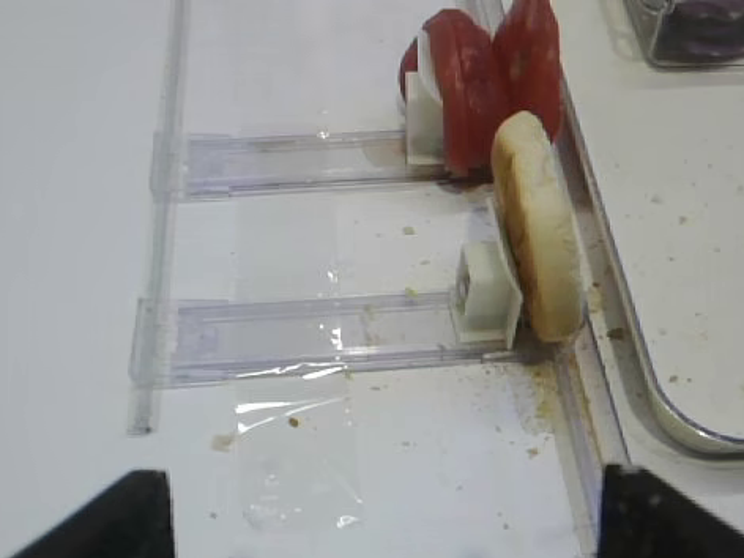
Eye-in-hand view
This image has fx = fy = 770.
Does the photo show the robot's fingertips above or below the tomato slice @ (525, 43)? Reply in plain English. The robot's fingertips appear below the tomato slice @ (525, 43) in the photo.
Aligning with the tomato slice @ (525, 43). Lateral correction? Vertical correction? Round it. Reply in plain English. The offset is 7 centimeters to the right and 7 centimeters up.
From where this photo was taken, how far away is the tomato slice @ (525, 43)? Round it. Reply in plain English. About 34 centimeters from the camera.
